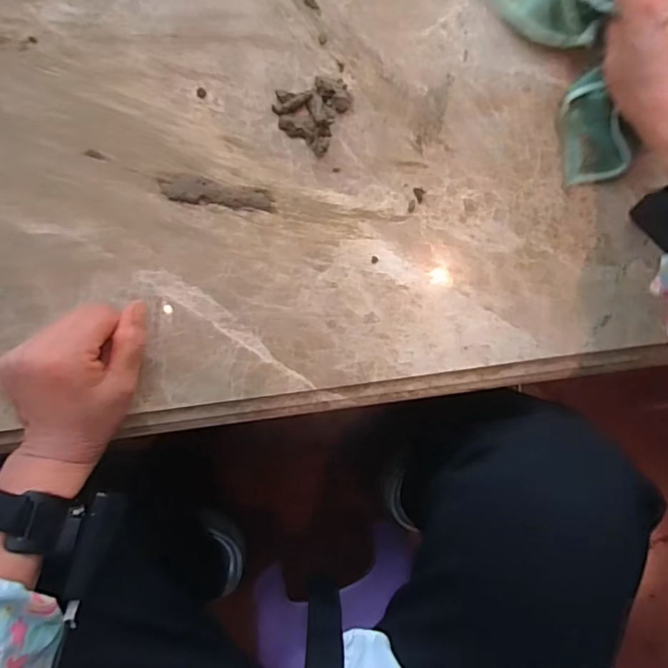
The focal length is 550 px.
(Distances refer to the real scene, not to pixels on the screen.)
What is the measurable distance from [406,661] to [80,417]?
0.300 m

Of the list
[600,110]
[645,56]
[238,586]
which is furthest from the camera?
[238,586]

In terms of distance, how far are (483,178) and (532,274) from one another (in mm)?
80

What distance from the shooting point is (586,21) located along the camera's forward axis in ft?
1.278

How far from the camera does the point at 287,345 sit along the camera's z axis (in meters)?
0.403

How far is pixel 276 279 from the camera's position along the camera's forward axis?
40.3 cm

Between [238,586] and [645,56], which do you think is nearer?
[645,56]

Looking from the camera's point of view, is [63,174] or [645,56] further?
[63,174]

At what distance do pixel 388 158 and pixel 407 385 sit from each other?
0.557ft

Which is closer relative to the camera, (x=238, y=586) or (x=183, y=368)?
(x=183, y=368)

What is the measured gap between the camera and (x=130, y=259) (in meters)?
0.400

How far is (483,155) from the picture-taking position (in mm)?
403

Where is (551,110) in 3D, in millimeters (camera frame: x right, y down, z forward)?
(160, -164, 402)

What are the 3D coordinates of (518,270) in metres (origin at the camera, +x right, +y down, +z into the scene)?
(0.137, -0.047, 0.407)

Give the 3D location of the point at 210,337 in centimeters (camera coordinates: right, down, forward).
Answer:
(-9.1, 0.3, 40.1)

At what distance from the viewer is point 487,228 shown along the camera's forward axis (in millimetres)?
405

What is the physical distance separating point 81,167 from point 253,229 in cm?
13.2

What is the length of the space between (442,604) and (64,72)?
1.562 ft

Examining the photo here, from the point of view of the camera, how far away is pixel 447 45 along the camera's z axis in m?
0.402

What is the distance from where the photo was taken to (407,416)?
2.309ft

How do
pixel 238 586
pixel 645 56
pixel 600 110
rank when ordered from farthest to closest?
pixel 238 586 → pixel 600 110 → pixel 645 56

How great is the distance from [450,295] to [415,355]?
2.03 inches

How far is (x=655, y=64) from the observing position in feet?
1.106
